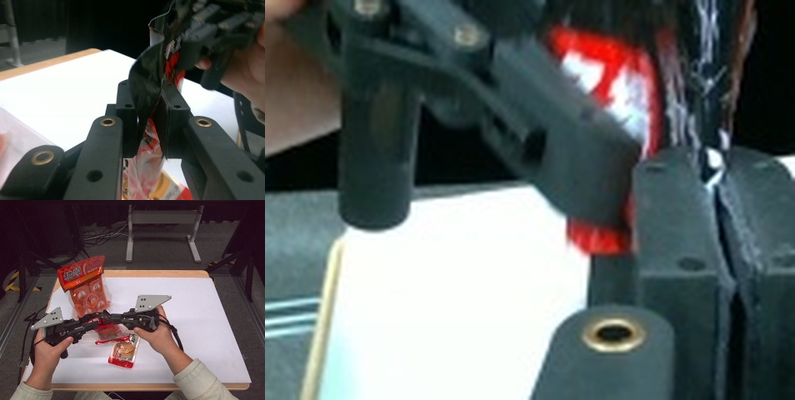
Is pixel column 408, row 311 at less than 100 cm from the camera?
Yes
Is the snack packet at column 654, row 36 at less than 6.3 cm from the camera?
No
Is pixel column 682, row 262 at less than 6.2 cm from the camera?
No
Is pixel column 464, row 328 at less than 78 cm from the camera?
Yes
